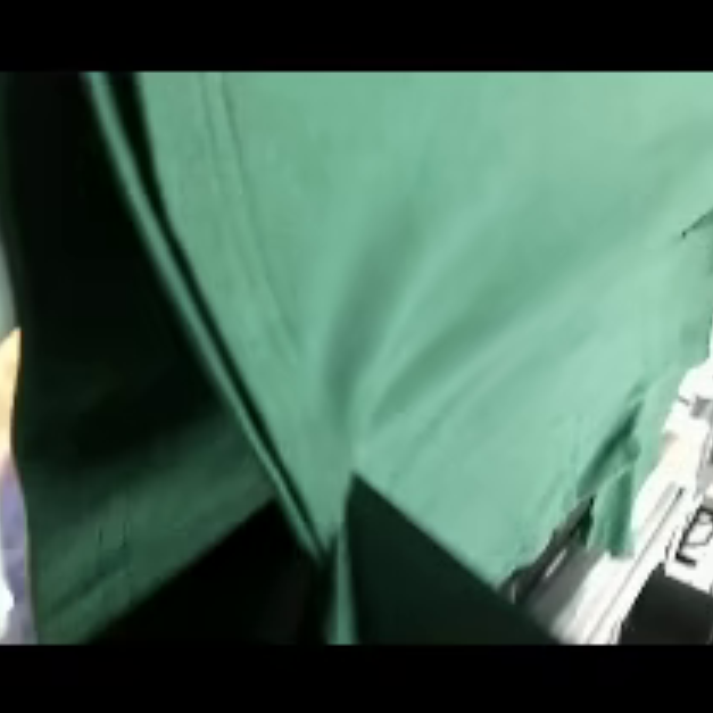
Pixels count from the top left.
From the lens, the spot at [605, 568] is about 690 millimetres away.
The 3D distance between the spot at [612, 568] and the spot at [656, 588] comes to 84 millimetres.
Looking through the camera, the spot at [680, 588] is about 770 millimetres away.
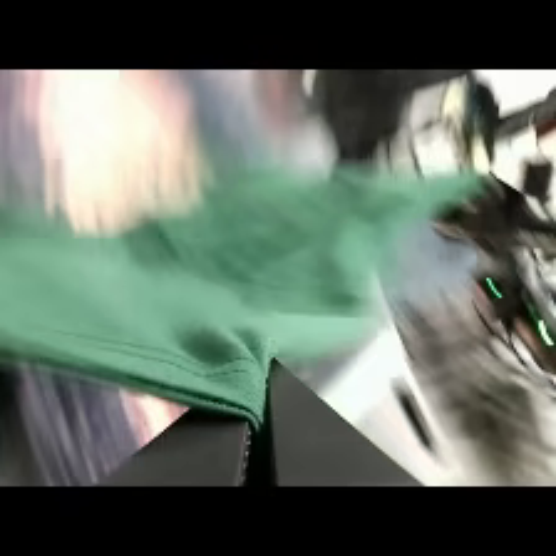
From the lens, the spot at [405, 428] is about 1057 millimetres away.
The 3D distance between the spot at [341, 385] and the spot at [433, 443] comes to 280 millimetres.
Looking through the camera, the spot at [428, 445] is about 1094 millimetres away.
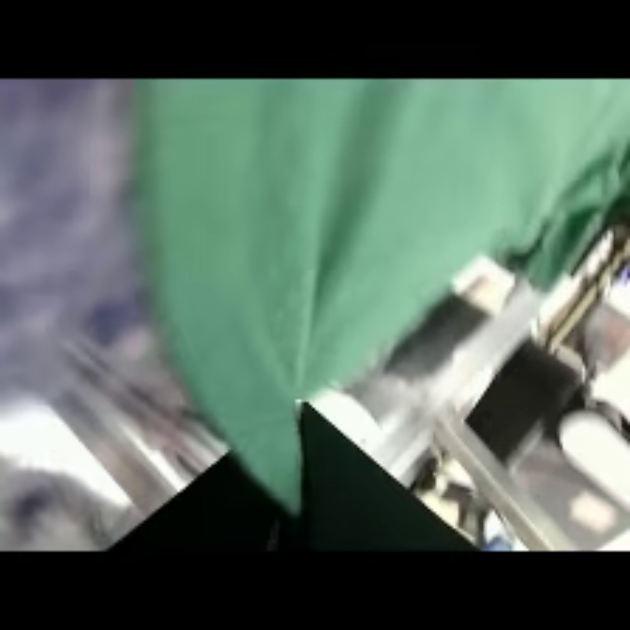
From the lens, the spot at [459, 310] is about 499 millimetres away.
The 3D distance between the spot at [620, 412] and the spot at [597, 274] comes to 2285 millimetres.
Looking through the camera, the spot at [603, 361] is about 3066 millimetres away.
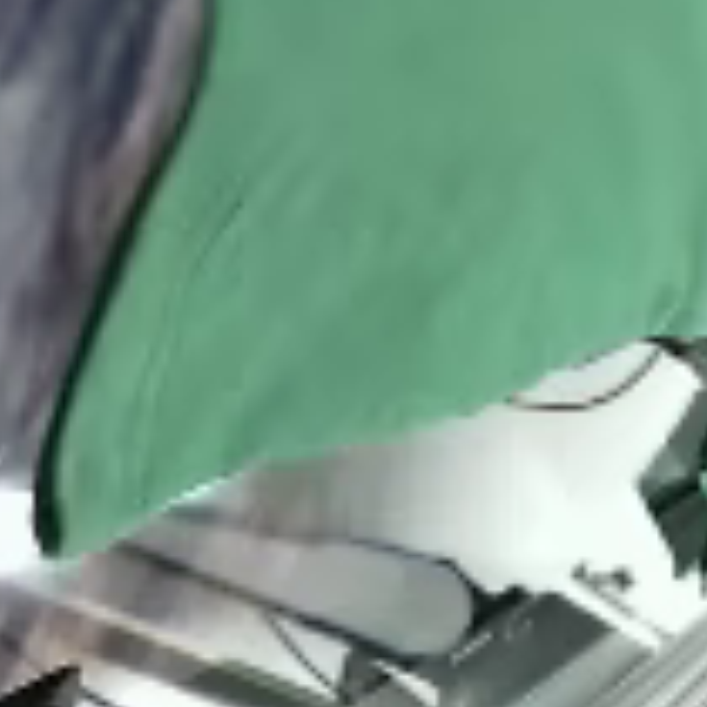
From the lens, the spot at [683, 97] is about 384 millimetres away.
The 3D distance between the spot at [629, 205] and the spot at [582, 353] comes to 45 millimetres.
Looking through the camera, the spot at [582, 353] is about 414 millimetres away.
